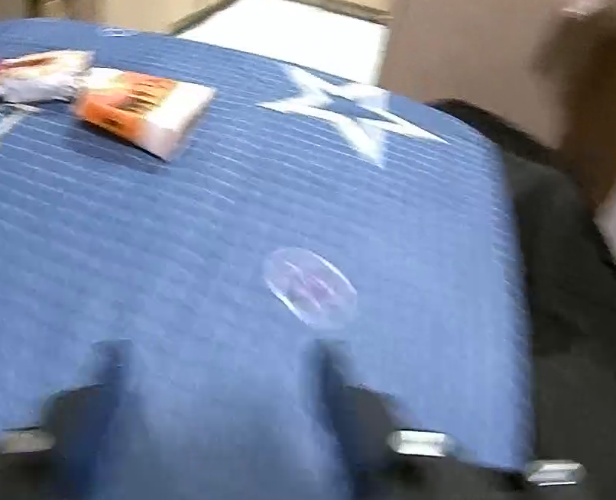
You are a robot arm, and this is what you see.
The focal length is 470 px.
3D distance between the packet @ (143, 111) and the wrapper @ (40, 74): 113 millimeters
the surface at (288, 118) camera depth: 366 millimeters
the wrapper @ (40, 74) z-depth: 308 millimeters
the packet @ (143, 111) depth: 287 millimeters
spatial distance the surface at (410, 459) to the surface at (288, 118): 324 millimeters
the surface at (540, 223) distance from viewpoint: 732 millimeters
